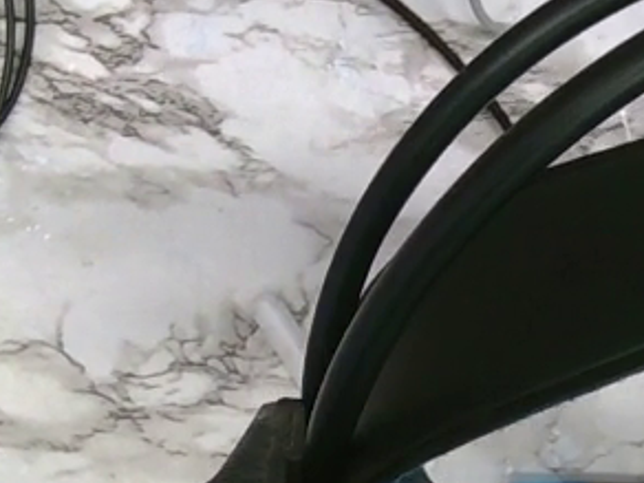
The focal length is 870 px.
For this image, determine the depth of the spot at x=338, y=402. 10.5 centimetres
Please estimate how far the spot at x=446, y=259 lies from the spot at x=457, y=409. 1.7 centimetres
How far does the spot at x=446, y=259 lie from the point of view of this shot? 10.1 centimetres
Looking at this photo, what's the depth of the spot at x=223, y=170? 33.6 centimetres
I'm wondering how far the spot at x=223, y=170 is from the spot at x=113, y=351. 8.1 centimetres
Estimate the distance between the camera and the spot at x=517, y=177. 9.8 centimetres
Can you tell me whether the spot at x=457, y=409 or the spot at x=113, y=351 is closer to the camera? the spot at x=457, y=409
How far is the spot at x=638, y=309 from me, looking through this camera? 9.9 centimetres
